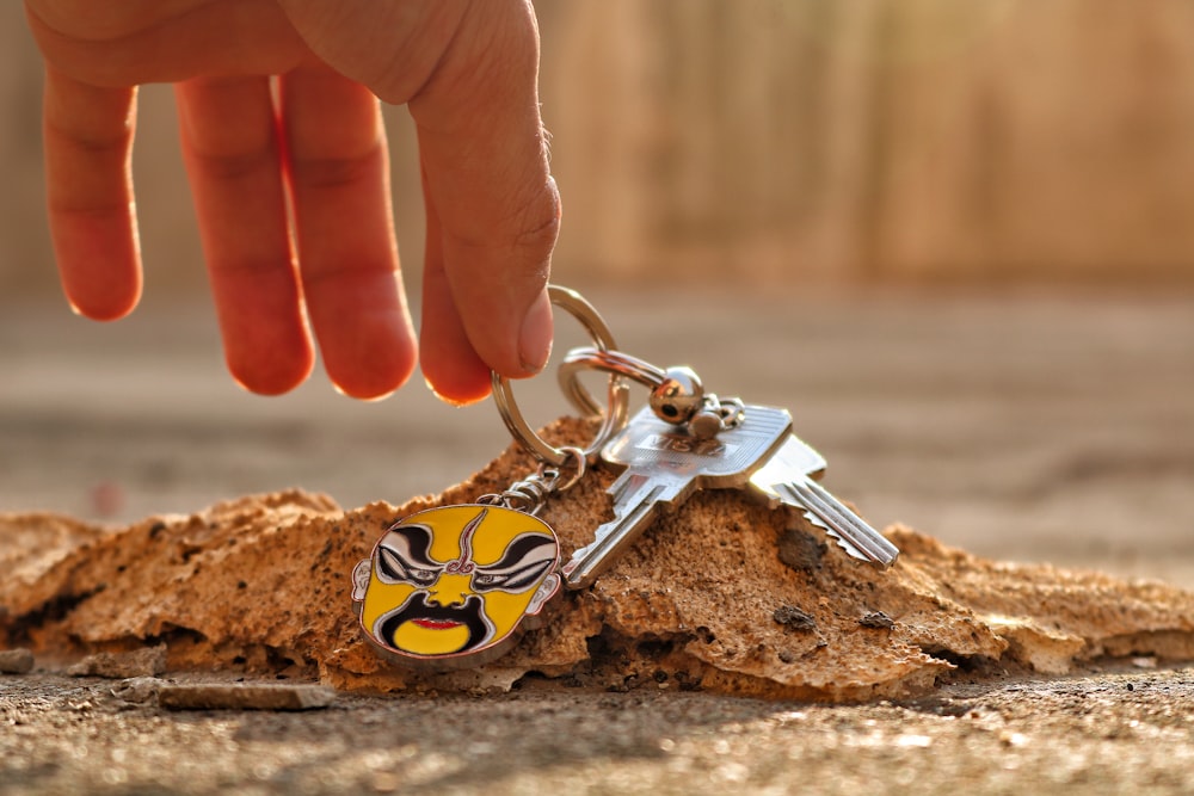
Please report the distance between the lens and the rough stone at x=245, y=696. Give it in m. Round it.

0.32

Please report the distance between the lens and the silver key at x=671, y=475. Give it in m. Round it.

0.36

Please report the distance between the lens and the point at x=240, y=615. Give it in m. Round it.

0.37

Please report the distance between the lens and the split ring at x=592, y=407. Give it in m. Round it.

0.40

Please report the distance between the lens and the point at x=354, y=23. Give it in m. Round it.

0.32

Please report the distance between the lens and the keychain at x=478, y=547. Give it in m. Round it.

0.34

